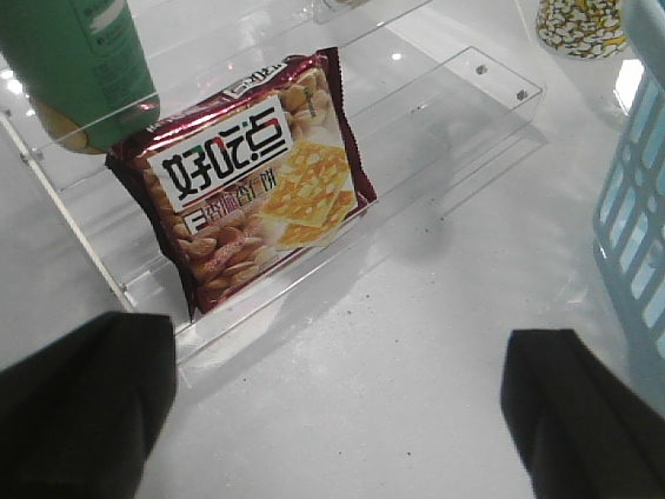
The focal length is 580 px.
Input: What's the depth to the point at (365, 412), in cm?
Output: 34.3 cm
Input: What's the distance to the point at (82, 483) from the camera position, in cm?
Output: 7.1 cm
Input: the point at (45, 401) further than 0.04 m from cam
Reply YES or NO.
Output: YES
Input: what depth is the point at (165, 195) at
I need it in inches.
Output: 12.1 in
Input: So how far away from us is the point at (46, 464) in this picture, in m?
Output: 0.073 m
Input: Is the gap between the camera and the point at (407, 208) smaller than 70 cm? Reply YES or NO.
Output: YES
